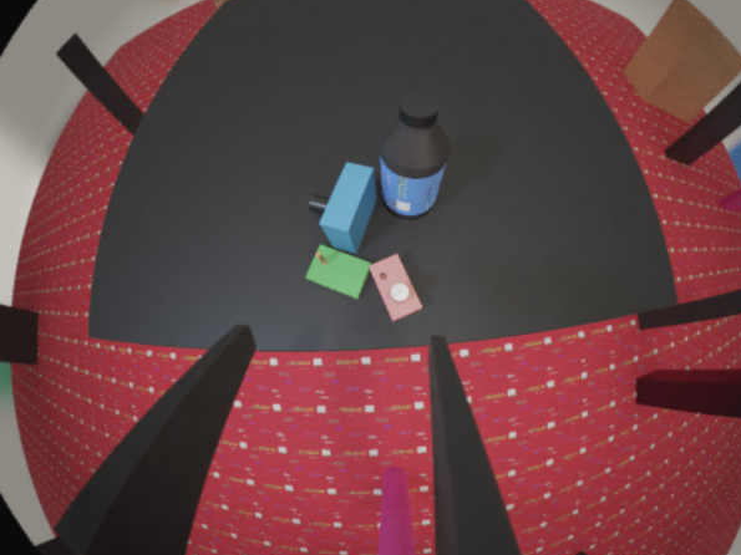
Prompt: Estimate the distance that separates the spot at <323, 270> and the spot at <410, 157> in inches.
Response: approx. 6in

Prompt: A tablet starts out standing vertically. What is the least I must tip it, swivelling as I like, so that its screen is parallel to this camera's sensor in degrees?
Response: approx. 77 degrees

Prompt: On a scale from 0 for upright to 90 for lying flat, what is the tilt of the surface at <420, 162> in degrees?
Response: approx. 31 degrees

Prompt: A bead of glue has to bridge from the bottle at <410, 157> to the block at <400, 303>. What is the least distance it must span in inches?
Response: approx. 2in

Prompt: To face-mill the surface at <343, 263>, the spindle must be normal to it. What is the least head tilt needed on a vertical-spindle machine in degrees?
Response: approx. 0 degrees

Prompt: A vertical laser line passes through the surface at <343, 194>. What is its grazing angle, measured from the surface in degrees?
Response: approx. 90 degrees

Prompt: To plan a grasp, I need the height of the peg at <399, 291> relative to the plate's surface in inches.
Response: approx. 1in

